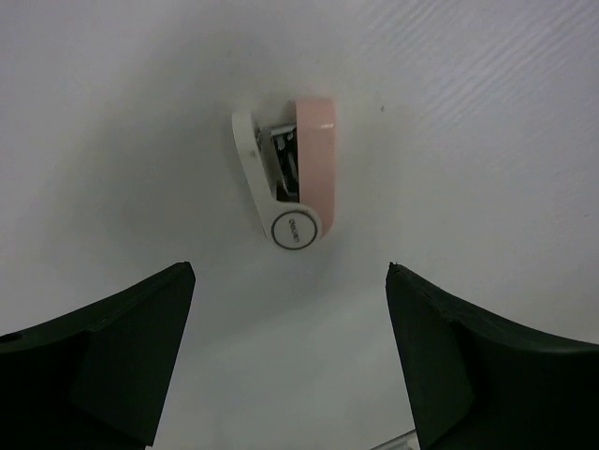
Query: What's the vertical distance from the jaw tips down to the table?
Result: 4.8 cm.
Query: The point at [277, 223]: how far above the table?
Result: 2.4 cm.
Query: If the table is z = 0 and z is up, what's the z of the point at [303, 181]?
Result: 2.2 cm.
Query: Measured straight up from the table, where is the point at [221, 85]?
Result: 0.0 cm.
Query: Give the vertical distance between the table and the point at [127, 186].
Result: 0.0 cm.
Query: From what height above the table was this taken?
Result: 16.5 cm.
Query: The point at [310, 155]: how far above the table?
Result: 2.2 cm.
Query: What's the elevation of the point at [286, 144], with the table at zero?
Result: 1.8 cm.
